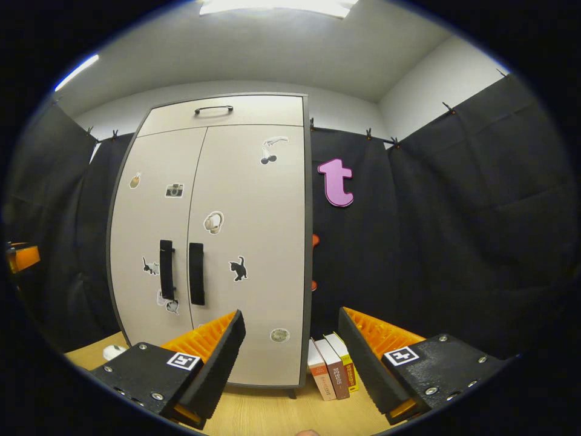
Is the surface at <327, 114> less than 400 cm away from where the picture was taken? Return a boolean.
true
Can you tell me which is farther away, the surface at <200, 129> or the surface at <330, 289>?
surface at <330, 289>
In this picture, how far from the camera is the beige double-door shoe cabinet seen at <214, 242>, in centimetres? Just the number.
38.7
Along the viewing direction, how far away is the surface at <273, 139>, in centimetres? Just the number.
43.9
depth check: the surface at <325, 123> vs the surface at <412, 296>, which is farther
surface at <325, 123>
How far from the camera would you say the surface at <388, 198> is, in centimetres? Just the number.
107.9
